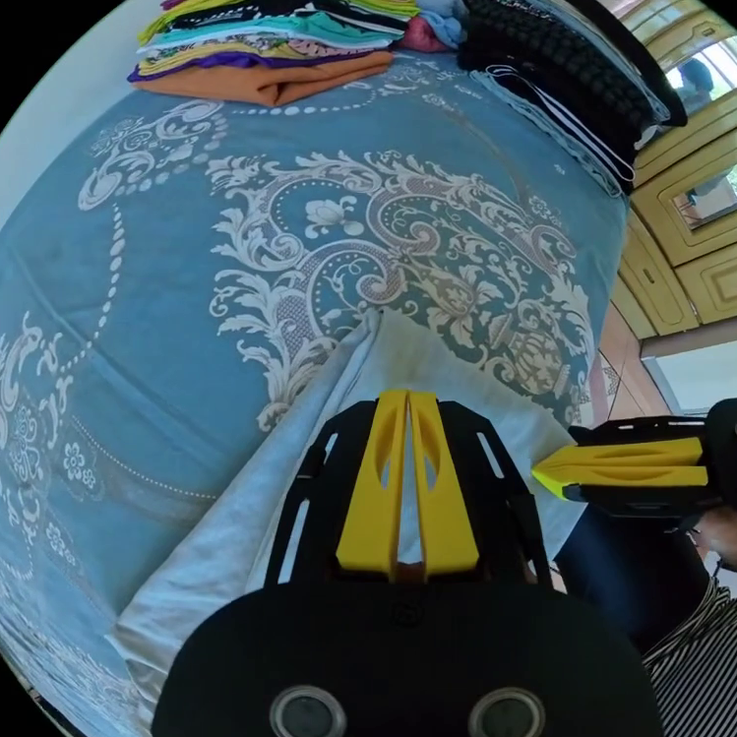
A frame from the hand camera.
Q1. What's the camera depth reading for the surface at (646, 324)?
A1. Estimated at 1248 millimetres.

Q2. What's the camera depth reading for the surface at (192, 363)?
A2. Estimated at 265 millimetres.

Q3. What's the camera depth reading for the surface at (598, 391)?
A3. Estimated at 1211 millimetres.

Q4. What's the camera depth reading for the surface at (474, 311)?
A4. Estimated at 322 millimetres.

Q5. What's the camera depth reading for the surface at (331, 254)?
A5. Estimated at 310 millimetres.

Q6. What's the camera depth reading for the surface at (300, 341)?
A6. Estimated at 286 millimetres.

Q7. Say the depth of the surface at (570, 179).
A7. The surface at (570, 179) sits about 437 millimetres away.

